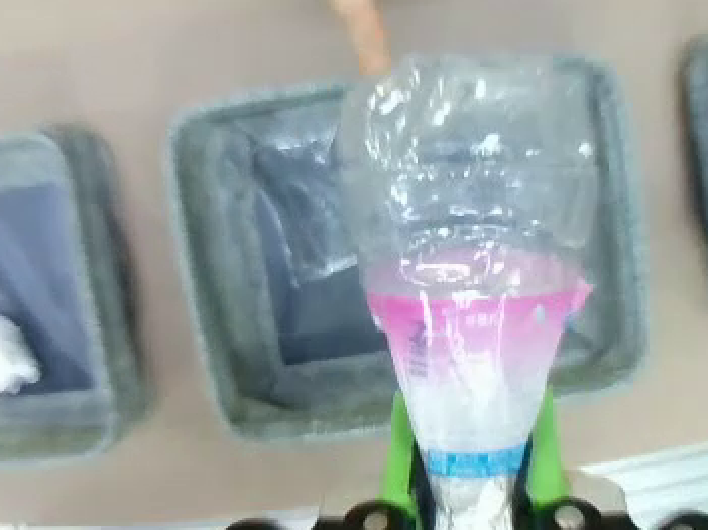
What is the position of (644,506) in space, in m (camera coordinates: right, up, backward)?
(0.301, -0.259, -0.702)

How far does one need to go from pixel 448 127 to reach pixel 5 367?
48.6 centimetres

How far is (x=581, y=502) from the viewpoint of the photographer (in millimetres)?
116

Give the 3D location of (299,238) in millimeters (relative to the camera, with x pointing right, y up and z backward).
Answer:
(-39, 18, -514)

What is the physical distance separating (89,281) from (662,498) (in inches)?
23.59

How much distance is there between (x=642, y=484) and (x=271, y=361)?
42.8 centimetres

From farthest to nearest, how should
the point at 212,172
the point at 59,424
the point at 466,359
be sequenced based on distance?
the point at 59,424
the point at 212,172
the point at 466,359

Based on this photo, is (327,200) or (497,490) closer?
(497,490)

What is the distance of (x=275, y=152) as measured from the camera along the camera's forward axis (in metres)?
0.504

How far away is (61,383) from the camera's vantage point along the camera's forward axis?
0.537m

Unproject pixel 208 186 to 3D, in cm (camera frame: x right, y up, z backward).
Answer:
(-10.0, 5.3, -49.3)

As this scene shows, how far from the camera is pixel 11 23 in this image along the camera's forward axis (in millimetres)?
508

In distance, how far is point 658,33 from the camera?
49.1 cm

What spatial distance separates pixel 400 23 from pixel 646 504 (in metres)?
0.546

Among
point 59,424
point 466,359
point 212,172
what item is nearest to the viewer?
point 466,359

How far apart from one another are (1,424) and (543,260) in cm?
54.5

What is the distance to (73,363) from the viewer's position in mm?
534

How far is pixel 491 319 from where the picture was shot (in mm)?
116

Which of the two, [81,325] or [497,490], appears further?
[81,325]

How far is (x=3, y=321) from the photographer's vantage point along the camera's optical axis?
0.517 metres

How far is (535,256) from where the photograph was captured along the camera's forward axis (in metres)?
0.118

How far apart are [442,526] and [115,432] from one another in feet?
1.252
